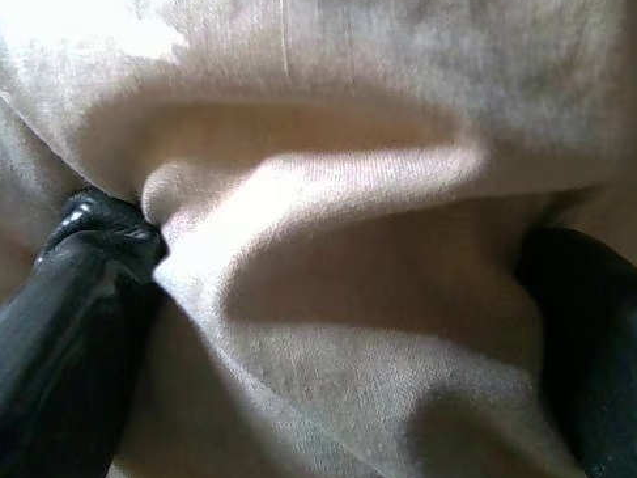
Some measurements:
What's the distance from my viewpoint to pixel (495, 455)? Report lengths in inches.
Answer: 2.9 inches.
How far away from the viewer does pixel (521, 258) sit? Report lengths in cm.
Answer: Roughly 8.7 centimetres.
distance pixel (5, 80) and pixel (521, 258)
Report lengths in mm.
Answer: I get 83 millimetres.
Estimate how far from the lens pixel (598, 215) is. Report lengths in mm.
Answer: The depth is 89 millimetres.
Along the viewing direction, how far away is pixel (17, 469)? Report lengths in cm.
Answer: Roughly 5.5 centimetres from the viewpoint.
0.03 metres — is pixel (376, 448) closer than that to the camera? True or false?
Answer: false
